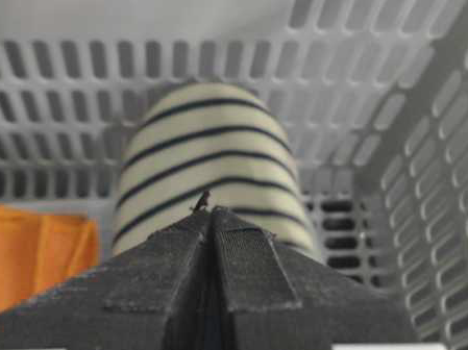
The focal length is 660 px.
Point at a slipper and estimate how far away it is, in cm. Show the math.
Location: (207, 152)
Endpoints: (121, 166), (298, 172)
Apparent size = √((298 − 121)² + (172 − 166)²) = 177 px
Real size ≈ 9.8 cm
Distance from the camera = focal length × real size ÷ apparent size = 660 × 9.8 ÷ 177 = 36.5 cm
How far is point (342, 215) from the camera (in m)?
0.48
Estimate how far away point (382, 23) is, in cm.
37.5
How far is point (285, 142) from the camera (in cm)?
38.0
